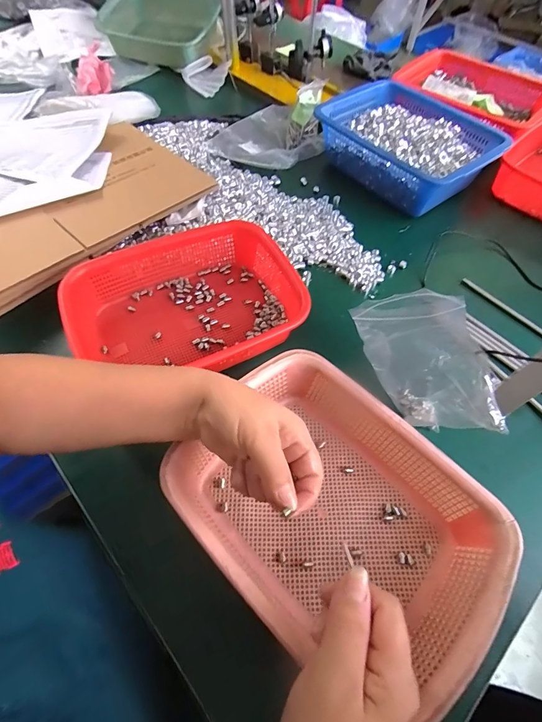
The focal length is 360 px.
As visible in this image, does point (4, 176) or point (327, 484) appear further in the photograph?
point (4, 176)

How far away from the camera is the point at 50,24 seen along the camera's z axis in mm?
997

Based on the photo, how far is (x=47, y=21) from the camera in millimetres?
999

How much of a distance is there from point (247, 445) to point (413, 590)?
0.791ft

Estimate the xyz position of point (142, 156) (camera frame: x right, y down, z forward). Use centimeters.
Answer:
(-23.7, -37.6, 66.4)

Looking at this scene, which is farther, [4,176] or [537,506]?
[4,176]

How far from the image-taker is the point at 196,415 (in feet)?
1.00

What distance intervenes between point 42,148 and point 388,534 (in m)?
0.82

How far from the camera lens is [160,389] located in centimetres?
30.6

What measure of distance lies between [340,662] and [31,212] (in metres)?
0.67

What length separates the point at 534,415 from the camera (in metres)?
0.48

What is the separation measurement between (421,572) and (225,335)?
358 millimetres

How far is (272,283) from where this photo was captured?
0.57 metres

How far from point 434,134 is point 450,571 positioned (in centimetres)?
73.1

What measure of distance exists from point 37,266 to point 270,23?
859mm

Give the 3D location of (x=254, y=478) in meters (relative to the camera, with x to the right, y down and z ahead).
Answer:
(-0.013, 0.095, 0.292)

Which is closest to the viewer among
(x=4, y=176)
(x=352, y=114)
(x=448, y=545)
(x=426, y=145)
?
(x=448, y=545)

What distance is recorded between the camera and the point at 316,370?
16.24 inches

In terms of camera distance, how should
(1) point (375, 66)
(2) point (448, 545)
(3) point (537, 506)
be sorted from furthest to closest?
(1) point (375, 66)
(3) point (537, 506)
(2) point (448, 545)

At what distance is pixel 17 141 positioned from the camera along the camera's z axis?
68.5 centimetres

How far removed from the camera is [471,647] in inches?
11.07

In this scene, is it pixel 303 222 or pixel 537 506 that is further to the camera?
pixel 303 222

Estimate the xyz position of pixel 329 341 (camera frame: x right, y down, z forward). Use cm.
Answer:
(9.7, -3.3, 60.2)
